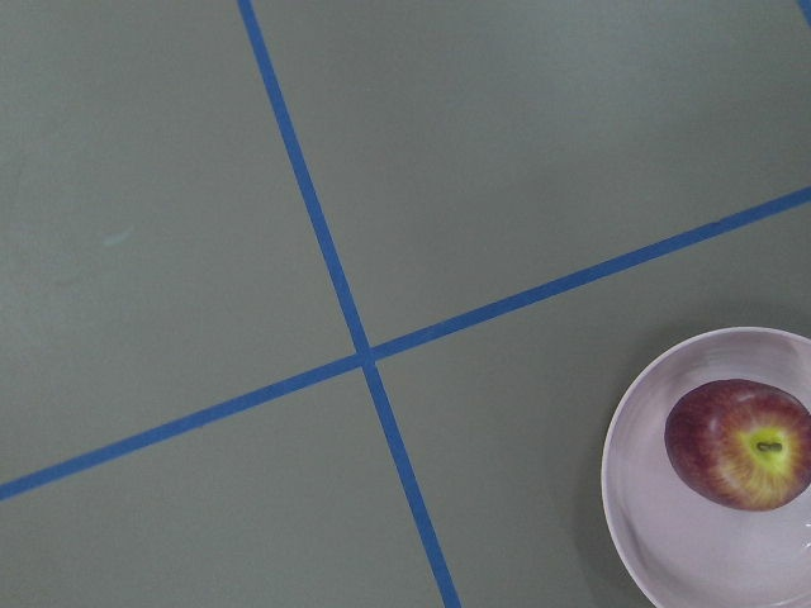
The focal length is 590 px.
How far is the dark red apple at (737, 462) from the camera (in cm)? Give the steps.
Physical span ≈ 7.3 cm
Edges: (737, 379), (737, 508)
Apparent span = 508 - 379 = 129 px
Distance = focal length * physical span / apparent span = 590 * 7.3 / 129 = 33.4 cm
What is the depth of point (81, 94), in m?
0.446
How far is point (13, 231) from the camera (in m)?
0.432
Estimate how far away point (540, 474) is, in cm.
39.8
